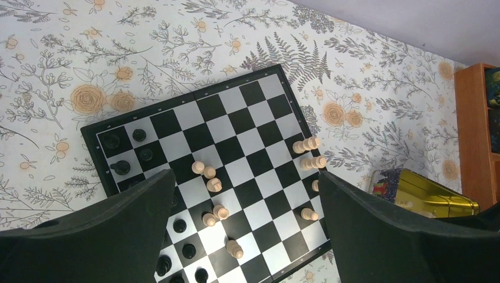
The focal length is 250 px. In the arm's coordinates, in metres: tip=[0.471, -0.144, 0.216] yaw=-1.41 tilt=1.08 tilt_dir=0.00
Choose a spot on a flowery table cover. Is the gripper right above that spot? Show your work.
Flowery table cover: pixel (101, 57)
Going straight down, the gripper lands at: (209, 183)
Gap right in the image ≈ -0.143 m
Gap up in the image ≈ 0.164 m
Image right, in the arm's axes = (cos(yaw), sin(yaw)) = (cos(-1.41), sin(-1.41)) = (0.160, -0.987)
Image up, in the arm's axes = (-sin(yaw), cos(yaw)) = (0.987, 0.160)
Move = gap right · image right + gap up · image up = -0.143 · (0.160, -0.987) + 0.164 · (0.987, 0.160) = (0.139, 0.167) m
New position = tip + move = (0.471, -0.144) + (0.139, 0.167) = (0.610, 0.023) m
Distance to move = √(0.139² + 0.167²) = 0.217 m
Lined up (within 0.02 m)? 0.217 ≥ 0.02, so no
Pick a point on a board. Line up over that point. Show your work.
Board: pixel (230, 126)
Going straight down, the gripper lands at: (209, 183)
Gap right in the image ≈ 0.029 m
Gap up in the image ≈ 0.079 m
Image right, in the arm's axes = (cos(yaw), sin(yaw)) = (cos(-1.41), sin(-1.41)) = (0.160, -0.987)
Image up, in the arm's axes = (-sin(yaw), cos(yaw)) = (0.987, 0.160)
Move = gap right · image right + gap up · image up = 0.029 · (0.160, -0.987) + 0.079 · (0.987, 0.160) = (0.083, -0.016) m
New position = tip + move = (0.471, -0.144) + (0.083, -0.016) = (0.554, -0.160) m
Distance to move = √(0.083² + (-0.016)²) = 0.085 m
Lined up before moving (within 0.02 m)? 0.085 ≥ 0.02, so no
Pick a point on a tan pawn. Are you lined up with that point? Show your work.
Tan pawn: pixel (309, 215)
Going straight down, the gripper lands at: (209, 183)
Gap right in the image ≈ 0.140 m
Gap up in the image ≈ -0.041 m
Image right, in the arm's axes = (cos(yaw), sin(yaw)) = (cos(-1.41), sin(-1.41)) = (0.160, -0.987)
Image up, in the arm's axes = (-sin(yaw), cos(yaw)) = (0.987, 0.160)
Move = gap right · image right + gap up · image up = 0.140 · (0.160, -0.987) + (-0.041) · (0.987, 0.160) = (-0.018, -0.145) m
New position = tip + move = (0.471, -0.144) + (-0.018, -0.145) = (0.453, -0.289) m
Distance to move = √((-0.018)² + (-0.145)²) = 0.146 m
Lined up (within 0.02 m)? 0.146 ≥ 0.02, so no
